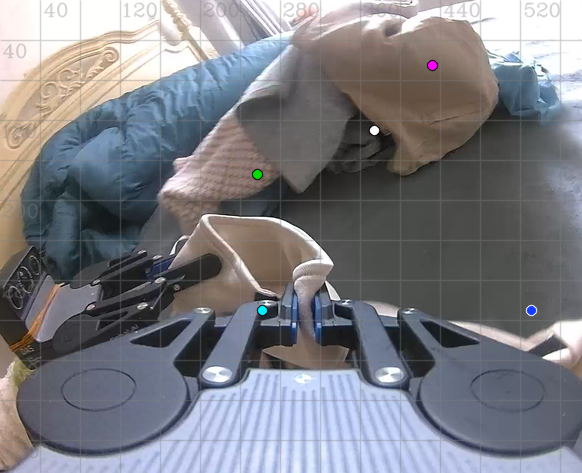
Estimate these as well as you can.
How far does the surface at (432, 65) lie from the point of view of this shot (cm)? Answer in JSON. {"estimate_cm": 24.4}
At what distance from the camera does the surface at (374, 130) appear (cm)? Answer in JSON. {"estimate_cm": 35.3}
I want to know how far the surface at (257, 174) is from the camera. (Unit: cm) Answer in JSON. {"estimate_cm": 40.4}
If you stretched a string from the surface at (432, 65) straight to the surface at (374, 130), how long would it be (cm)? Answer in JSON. {"estimate_cm": 12.2}
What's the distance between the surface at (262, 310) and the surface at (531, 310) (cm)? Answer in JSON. {"estimate_cm": 21.2}
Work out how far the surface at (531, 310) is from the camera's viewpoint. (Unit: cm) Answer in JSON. {"estimate_cm": 16.7}
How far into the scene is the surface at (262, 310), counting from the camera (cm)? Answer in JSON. {"estimate_cm": 9.8}
